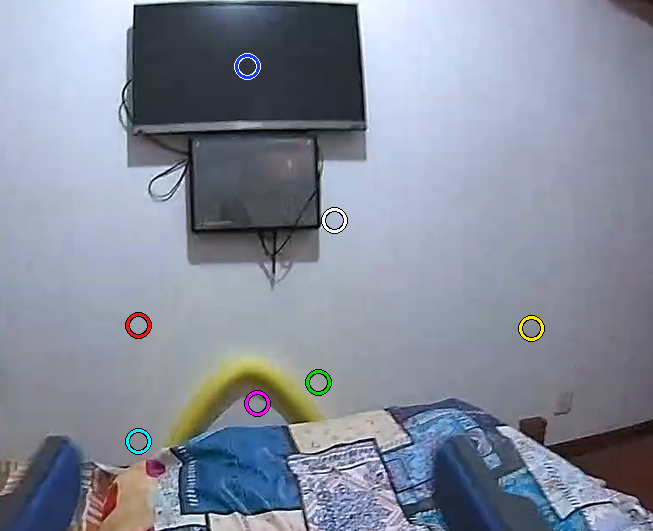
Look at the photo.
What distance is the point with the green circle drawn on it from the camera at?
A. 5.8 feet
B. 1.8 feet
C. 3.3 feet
A.
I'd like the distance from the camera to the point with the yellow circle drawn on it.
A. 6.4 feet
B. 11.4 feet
A.
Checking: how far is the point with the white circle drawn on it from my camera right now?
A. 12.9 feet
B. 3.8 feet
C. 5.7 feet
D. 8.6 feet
C.
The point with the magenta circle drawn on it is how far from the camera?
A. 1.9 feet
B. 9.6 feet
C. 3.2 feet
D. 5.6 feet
D.
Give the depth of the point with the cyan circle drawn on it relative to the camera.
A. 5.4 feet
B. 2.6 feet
A.
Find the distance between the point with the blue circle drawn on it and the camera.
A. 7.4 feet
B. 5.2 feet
B.
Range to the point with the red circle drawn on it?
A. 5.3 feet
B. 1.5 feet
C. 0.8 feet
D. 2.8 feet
A.
